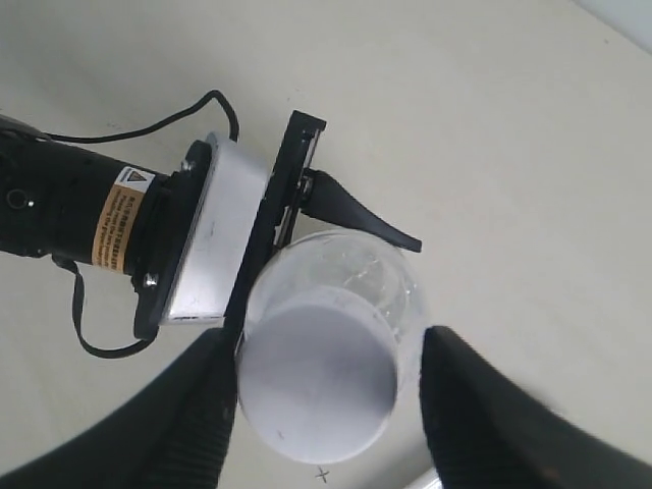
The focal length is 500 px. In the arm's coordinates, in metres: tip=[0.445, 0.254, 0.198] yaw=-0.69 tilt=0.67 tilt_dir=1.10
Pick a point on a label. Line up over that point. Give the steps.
Label: at (125, 196)
Where the gripper would land: (376, 373)
Error right in the image: about -0.112 m
Error up in the image: about 0.080 m
Image right, in the arm's axes = (cos(yaw), sin(yaw)) = (cos(-0.69), sin(-0.69)) = (0.771, -0.637)
Image up, in the arm's axes = (-sin(yaw), cos(yaw)) = (0.637, 0.771)
Move = error right * image right + error up * image up = -0.112 * (0.771, -0.637) + 0.080 * (0.637, 0.771) = (-0.035, 0.133) m
Target = tip + move = (0.445, 0.254) + (-0.035, 0.133) = (0.410, 0.387) m
Length of the move = sqrt((-0.035)^2 + 0.133^2) = 0.138 m
Lined up before moving (within 0.02 m)? 0.138 >= 0.02, so no
